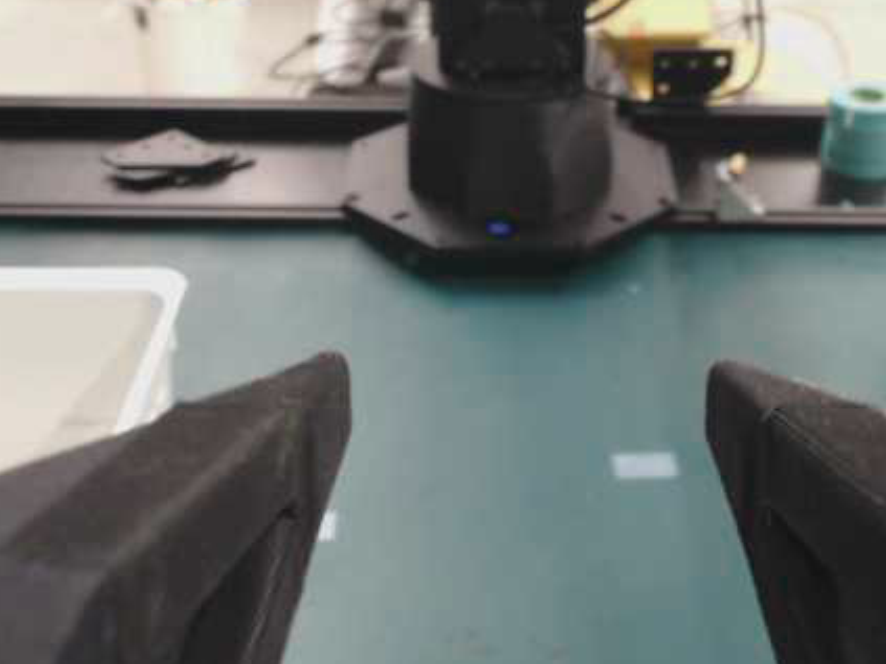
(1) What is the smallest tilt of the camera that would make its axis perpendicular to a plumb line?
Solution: 32 degrees
